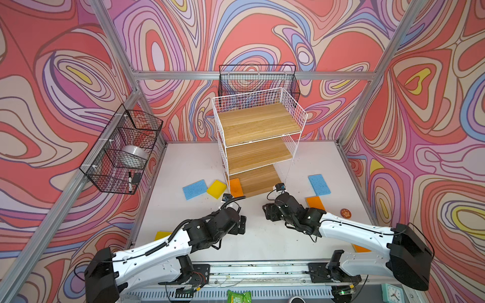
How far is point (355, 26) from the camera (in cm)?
79.8
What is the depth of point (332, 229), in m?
0.535
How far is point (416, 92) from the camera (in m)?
0.725
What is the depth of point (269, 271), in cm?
76.2
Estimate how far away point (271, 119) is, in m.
0.743
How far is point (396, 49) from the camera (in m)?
0.828
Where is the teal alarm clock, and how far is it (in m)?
(391, 294), 0.688 m
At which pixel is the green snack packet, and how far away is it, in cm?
(246, 297), 68.8 cm
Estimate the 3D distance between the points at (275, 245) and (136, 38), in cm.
109.3
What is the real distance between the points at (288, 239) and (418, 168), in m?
0.589
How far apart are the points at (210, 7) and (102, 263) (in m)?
0.943
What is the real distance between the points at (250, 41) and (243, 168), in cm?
58.3
